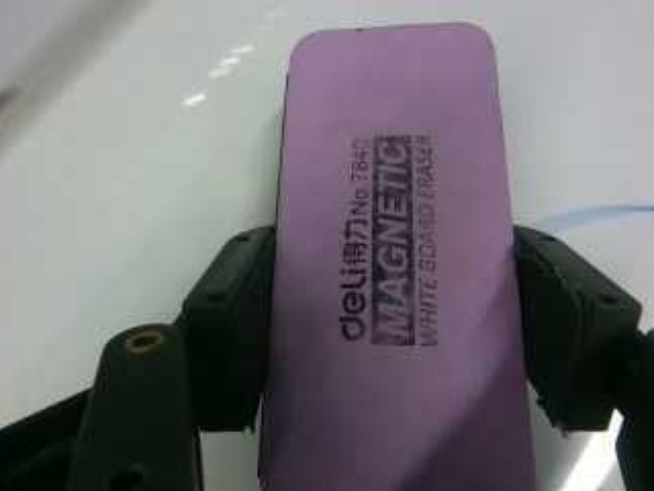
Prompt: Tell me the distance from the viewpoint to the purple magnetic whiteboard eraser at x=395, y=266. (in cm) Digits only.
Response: 8.3

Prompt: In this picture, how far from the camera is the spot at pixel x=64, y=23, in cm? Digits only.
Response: 18.1

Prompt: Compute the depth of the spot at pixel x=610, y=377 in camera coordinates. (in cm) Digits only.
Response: 6.6

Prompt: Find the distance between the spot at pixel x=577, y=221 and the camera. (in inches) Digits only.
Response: 4.6

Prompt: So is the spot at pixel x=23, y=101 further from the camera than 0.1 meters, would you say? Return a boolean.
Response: True

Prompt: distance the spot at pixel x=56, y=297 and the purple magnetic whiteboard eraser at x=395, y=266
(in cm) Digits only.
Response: 10.8

